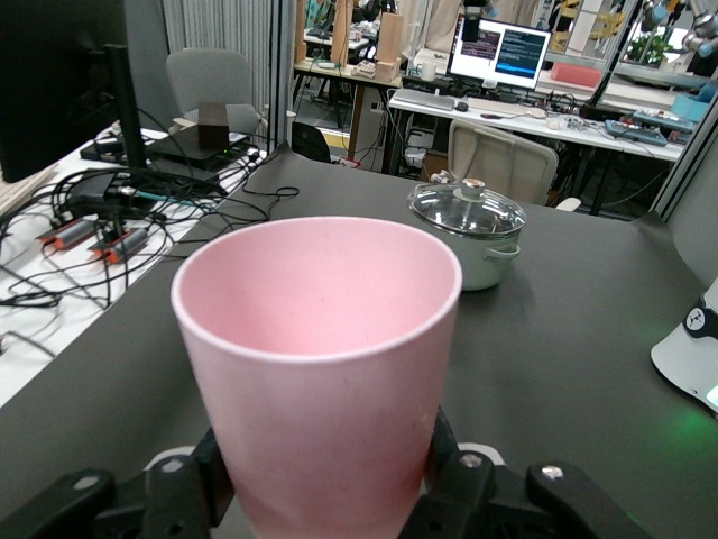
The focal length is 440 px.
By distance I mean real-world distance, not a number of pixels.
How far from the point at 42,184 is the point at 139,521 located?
1.155m

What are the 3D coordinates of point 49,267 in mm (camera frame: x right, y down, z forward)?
(-553, -11, 763)

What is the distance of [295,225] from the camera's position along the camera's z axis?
139 mm

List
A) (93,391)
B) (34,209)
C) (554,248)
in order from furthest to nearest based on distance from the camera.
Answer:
(554,248), (34,209), (93,391)

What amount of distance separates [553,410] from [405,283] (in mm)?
622

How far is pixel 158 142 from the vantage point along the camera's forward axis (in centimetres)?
117.4

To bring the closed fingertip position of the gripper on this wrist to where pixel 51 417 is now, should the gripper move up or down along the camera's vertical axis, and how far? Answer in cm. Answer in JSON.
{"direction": "down", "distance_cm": 11.5}

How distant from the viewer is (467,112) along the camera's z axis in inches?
89.67

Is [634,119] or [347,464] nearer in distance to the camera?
[347,464]

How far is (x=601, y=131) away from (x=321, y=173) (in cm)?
182.0

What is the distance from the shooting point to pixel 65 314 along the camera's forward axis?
682 millimetres

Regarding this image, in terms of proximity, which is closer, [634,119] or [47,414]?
[47,414]

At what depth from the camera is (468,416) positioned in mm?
625

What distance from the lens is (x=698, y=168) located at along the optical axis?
3.741 feet

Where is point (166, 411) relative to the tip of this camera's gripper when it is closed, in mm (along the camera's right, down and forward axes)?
(-245, 116, 398)

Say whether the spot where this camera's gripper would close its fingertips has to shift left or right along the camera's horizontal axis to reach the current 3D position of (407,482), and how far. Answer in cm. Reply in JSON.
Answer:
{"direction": "right", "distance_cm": 2.2}

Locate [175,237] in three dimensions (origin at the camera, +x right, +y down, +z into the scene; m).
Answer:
(-0.387, -0.076, 0.898)

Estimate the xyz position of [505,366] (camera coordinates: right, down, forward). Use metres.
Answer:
(0.237, 0.153, 0.720)

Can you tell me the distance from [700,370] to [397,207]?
0.737 m

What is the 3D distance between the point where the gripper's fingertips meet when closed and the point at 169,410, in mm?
482

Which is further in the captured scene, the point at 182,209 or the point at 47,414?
the point at 182,209

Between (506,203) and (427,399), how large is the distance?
846mm

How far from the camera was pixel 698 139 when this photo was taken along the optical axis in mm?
1131

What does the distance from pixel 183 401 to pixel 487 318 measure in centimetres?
54.1

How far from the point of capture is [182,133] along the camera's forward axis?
1.242 metres

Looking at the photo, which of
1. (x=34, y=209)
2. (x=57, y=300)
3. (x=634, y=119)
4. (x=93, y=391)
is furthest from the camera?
(x=634, y=119)

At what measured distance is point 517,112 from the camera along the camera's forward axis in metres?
2.388
